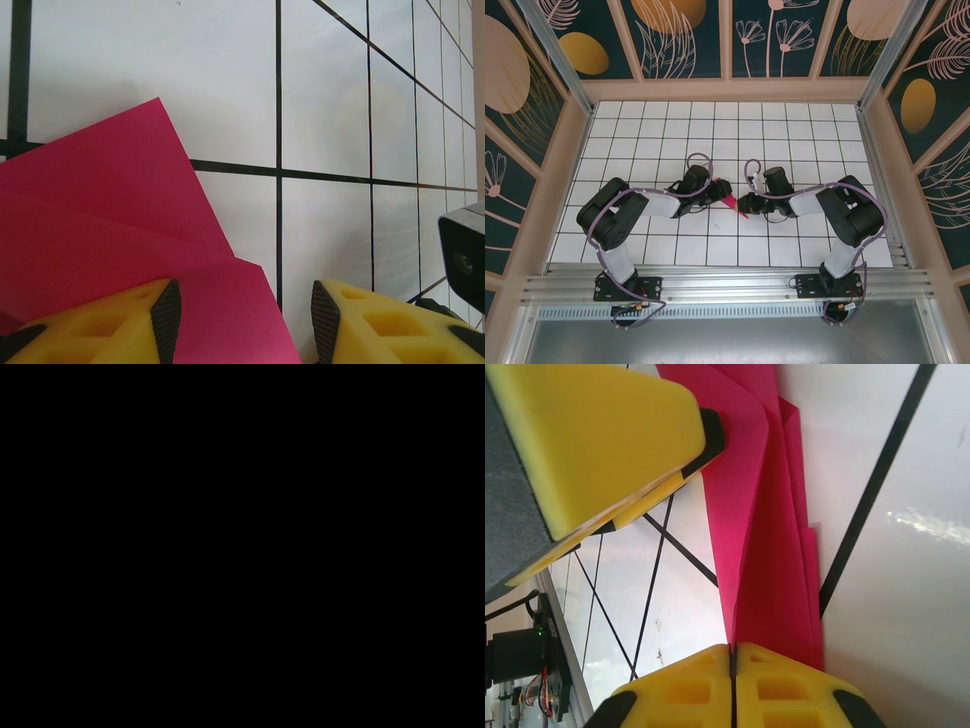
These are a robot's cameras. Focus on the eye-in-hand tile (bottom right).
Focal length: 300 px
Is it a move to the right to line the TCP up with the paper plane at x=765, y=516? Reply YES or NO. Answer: YES
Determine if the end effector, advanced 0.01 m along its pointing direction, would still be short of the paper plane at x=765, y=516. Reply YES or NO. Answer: YES
